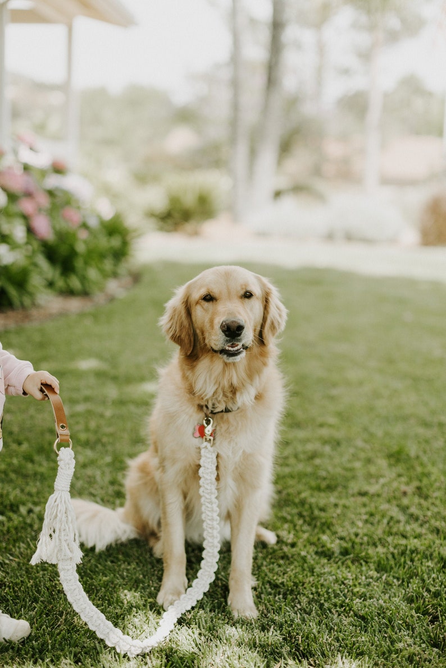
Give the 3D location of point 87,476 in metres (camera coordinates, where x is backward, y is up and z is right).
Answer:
(-3.27, -0.85, -0.81)

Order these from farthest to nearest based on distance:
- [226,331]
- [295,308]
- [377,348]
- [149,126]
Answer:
[149,126] > [295,308] > [377,348] > [226,331]

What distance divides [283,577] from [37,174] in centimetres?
634

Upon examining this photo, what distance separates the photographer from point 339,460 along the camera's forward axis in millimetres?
3594

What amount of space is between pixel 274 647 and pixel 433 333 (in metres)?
5.40

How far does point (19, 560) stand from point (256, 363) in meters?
1.38

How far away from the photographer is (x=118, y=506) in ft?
9.81

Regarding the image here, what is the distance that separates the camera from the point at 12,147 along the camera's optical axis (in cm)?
693

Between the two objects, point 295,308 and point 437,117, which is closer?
point 295,308

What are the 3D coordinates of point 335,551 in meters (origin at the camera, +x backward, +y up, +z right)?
(-2.64, -1.05, 0.54)

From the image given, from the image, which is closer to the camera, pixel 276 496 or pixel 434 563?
pixel 434 563

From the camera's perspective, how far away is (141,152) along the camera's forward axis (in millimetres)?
39531

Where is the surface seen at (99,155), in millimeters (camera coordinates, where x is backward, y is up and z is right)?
(-22203, 7250, -5004)

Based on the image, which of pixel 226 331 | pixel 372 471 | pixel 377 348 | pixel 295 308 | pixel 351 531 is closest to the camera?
pixel 226 331

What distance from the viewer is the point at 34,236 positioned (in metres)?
6.84

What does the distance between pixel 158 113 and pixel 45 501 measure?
41.7 m

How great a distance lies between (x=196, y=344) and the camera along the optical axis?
8.16 feet

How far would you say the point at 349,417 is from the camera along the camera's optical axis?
430 centimetres

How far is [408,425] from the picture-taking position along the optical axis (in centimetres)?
411

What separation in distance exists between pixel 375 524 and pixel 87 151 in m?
21.1

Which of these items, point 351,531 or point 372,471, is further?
point 372,471

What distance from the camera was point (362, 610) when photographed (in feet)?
7.29

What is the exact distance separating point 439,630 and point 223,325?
4.74 feet
